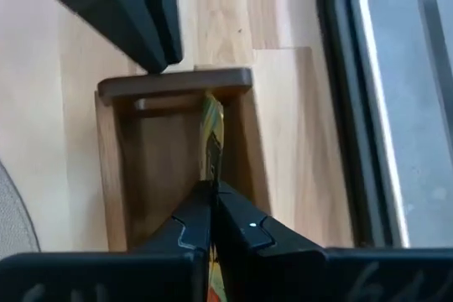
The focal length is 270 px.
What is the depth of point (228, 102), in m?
0.14
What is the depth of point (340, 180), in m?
0.19
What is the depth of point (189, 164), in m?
0.17
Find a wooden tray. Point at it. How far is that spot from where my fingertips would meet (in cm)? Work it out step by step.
Where the fingertips would meet: pixel (216, 196), depth ≈ 10.9 cm
Wooden tray: pixel (149, 105), depth ≈ 13.2 cm
Ahead = object depth − fingertip depth = 13.2 − 10.9 = 2.3 cm
Right of the fingertips ≈ -3.0 cm
Down from the fingertips ≈ -4.0 cm
Straight-line distance = √(ahead² + right² + down²) = √(2.3² + (-3.0)² + (-4.0)²) = 5.5 cm
